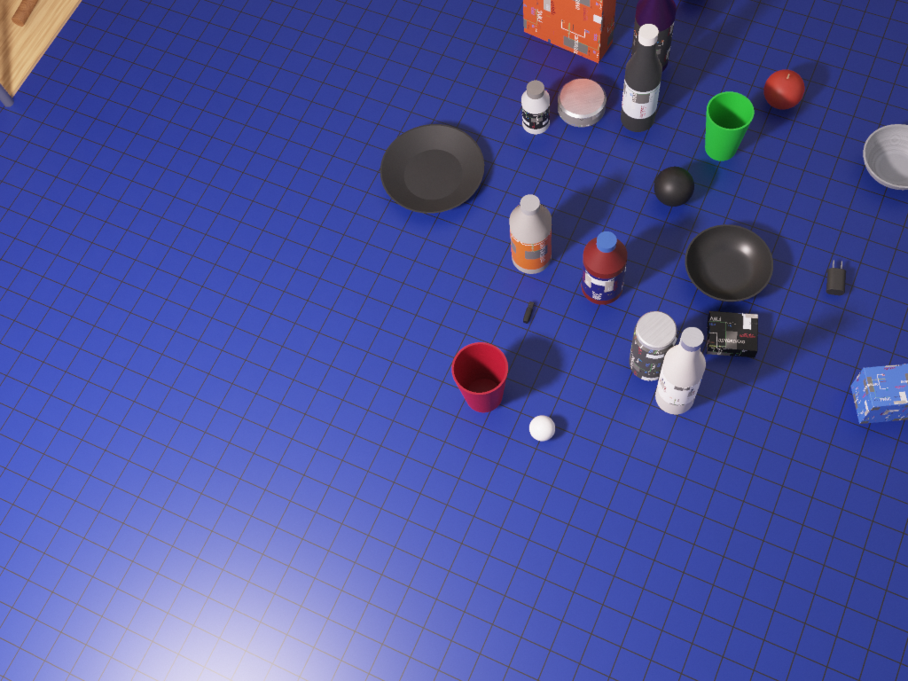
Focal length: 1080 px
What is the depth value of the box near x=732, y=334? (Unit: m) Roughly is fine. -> 1.7
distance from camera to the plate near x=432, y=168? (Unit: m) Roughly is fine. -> 1.9
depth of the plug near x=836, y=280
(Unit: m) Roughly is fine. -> 1.7
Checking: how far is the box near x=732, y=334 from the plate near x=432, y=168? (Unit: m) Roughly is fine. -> 0.6
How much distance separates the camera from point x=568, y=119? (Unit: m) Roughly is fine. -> 1.9
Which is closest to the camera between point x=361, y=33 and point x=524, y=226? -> point x=524, y=226
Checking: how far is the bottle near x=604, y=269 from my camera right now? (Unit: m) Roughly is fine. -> 1.7
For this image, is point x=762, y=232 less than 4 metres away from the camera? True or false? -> true
